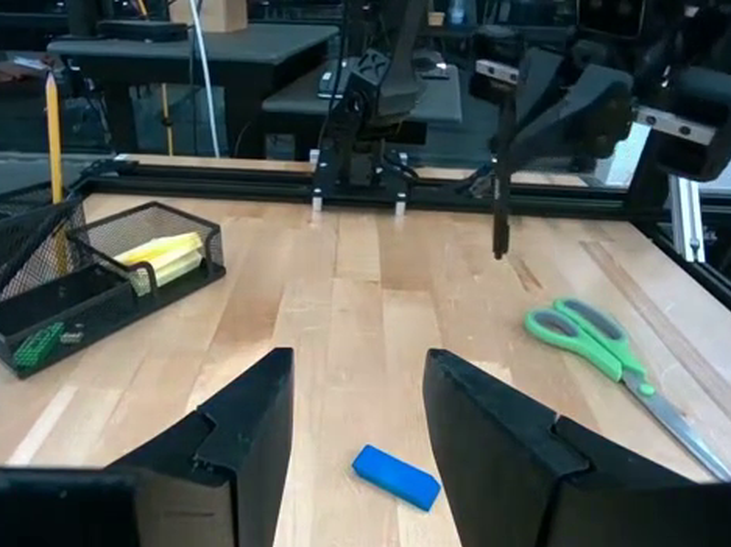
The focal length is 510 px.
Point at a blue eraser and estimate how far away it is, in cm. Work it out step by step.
Position in the image: (398, 477)
Endpoints: (355, 456), (436, 496)
Apparent size = √((436 − 355)² + (496 − 456)²) = 90 px
Actual size ≈ 5.1 cm
Distance from the camera = focal length × actual size ÷ apparent size = 510 × 5.1 ÷ 90 = 28.9 cm
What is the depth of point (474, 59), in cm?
39.6
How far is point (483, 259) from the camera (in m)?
0.54
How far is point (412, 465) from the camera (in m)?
0.31
